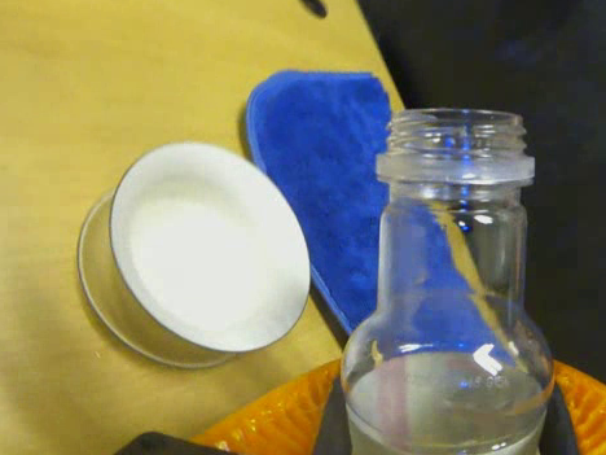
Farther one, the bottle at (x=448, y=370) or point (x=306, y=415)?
Probably point (x=306, y=415).
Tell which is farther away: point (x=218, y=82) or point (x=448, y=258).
It's point (x=218, y=82).
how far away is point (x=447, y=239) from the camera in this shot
About 0.090 m from the camera.
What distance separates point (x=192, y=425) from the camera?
The depth is 0.189 m.
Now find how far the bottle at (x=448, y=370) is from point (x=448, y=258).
It's about 0.032 m.
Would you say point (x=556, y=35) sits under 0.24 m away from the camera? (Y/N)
N
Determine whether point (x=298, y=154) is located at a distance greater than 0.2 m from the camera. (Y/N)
Y
